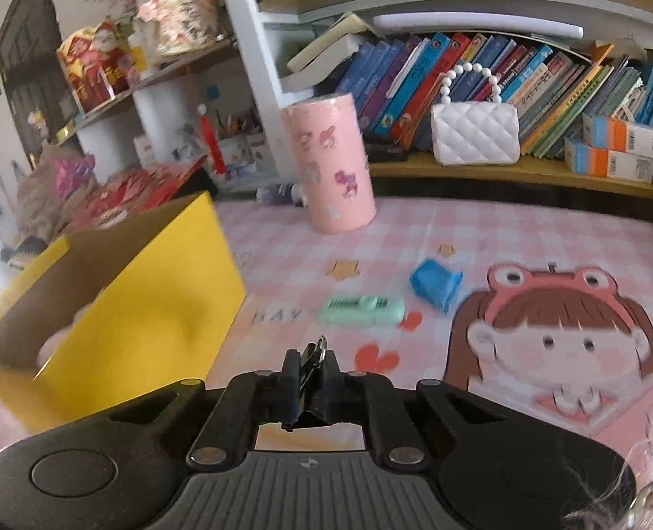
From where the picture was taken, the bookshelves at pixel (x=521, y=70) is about 36 cm away.
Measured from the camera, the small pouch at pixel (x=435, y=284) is 27 cm away.
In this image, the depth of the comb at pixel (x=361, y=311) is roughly 27 cm.
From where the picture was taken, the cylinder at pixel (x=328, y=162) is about 37 cm away.
